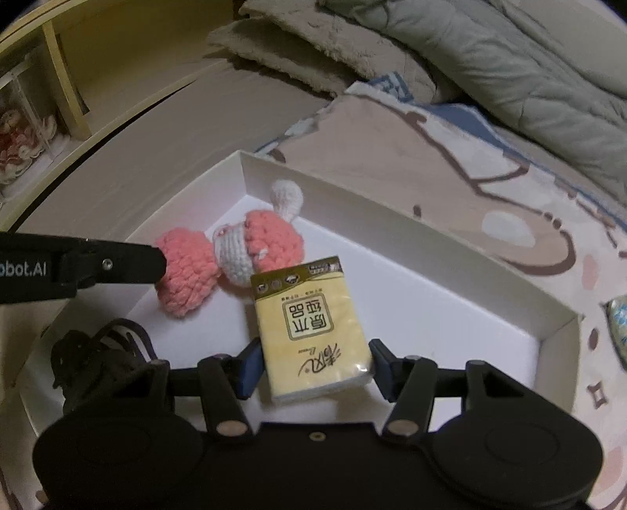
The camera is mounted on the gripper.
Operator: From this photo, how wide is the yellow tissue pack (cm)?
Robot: 4.4 cm, roughly.
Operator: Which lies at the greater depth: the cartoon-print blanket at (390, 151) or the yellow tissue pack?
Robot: The cartoon-print blanket is deeper.
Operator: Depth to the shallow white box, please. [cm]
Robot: It's about 20.9 cm away.
